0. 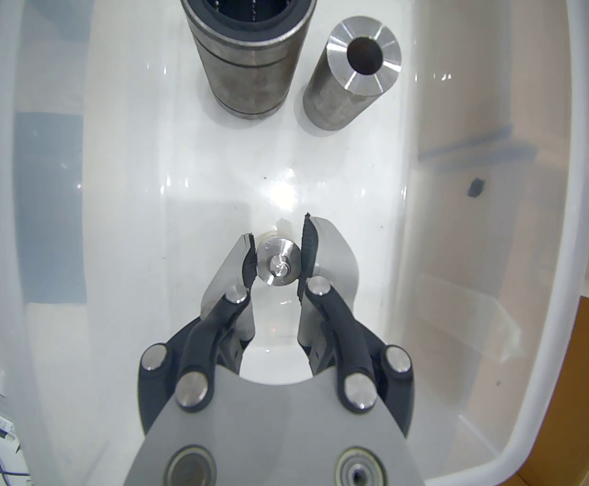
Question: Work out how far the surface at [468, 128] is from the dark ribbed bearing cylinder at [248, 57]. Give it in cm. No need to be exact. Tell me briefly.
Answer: Estimated: 12 centimetres.

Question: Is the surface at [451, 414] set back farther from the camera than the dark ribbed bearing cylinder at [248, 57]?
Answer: yes

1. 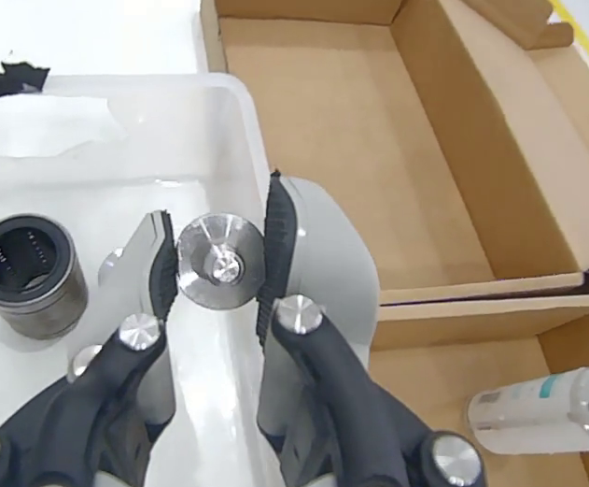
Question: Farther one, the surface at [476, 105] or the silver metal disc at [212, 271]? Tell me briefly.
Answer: The surface at [476, 105], it's more distant.

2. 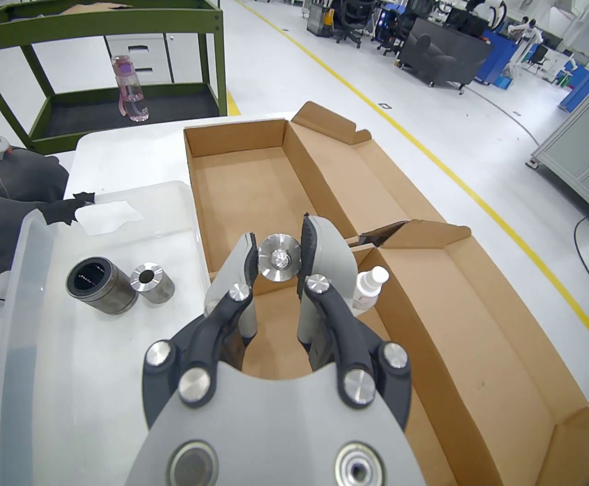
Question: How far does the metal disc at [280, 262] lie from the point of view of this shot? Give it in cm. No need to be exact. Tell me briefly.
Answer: Around 12 centimetres.

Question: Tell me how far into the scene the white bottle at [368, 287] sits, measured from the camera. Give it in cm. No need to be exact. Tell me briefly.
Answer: Approximately 21 centimetres.

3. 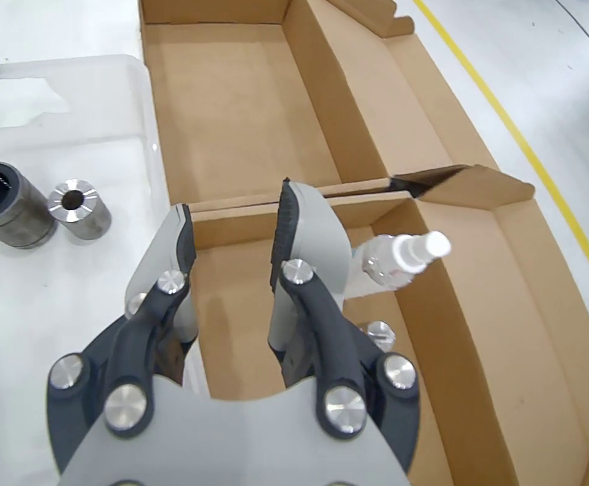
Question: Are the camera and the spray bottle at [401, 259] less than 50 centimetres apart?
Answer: yes

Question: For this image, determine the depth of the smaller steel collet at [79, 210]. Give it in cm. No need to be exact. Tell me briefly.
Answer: 21 centimetres or so.

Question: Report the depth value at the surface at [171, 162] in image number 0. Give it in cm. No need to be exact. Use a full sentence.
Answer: The surface at [171, 162] in image number 0 sits about 14 centimetres away.

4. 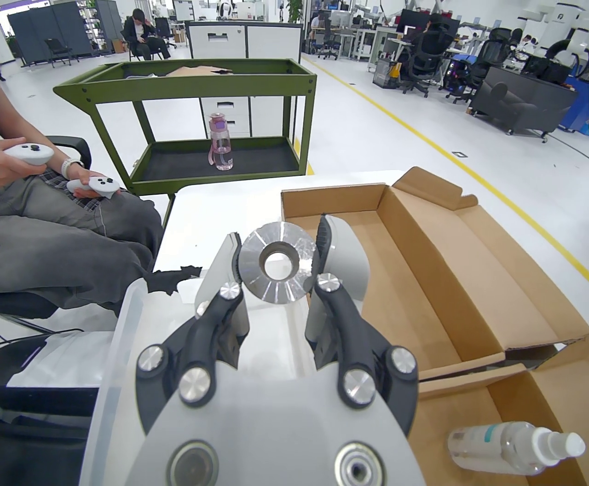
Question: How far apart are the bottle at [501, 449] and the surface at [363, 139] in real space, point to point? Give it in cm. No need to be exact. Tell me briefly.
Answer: Just about 232 centimetres.

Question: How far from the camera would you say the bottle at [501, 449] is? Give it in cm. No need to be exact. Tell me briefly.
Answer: It's 15 centimetres away.

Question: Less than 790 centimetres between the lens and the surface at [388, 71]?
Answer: yes

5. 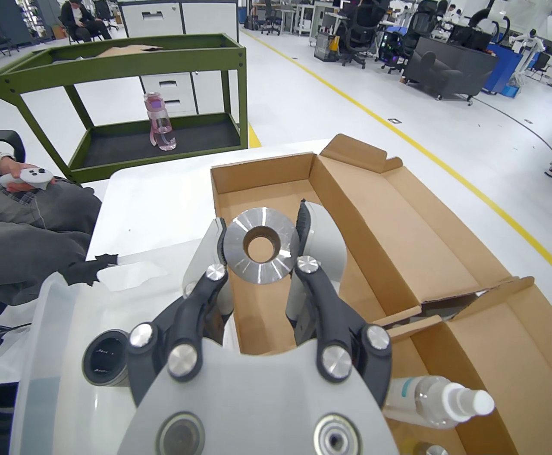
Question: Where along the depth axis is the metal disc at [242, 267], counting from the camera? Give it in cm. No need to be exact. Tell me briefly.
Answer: The depth is 11 centimetres.

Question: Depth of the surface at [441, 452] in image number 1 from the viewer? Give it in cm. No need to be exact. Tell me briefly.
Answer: Its depth is about 8 centimetres.

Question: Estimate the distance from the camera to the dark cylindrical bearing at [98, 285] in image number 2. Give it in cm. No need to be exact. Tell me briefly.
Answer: That's 24 centimetres.

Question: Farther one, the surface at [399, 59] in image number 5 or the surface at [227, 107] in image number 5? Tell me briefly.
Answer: I think the surface at [399, 59] in image number 5.

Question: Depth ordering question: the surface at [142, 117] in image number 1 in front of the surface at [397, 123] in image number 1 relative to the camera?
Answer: yes

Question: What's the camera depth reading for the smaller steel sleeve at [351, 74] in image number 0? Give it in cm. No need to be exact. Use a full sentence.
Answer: The smaller steel sleeve at [351, 74] in image number 0 sits about 10 centimetres away.

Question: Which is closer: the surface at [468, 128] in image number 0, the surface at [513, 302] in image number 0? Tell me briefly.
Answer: It's the surface at [513, 302] in image number 0.

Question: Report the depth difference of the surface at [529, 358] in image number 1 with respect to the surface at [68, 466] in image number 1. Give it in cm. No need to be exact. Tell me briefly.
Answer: By about 29 centimetres.

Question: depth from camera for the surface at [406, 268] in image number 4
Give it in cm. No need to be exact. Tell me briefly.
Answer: Roughly 37 centimetres from the viewpoint.

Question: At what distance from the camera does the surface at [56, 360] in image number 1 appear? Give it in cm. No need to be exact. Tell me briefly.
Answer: 26 centimetres or so.

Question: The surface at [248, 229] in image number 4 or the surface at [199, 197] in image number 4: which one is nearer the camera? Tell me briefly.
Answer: The surface at [248, 229] in image number 4, I think.

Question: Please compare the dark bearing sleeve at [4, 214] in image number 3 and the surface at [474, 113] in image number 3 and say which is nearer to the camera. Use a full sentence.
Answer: I'd say the dark bearing sleeve at [4, 214] in image number 3.

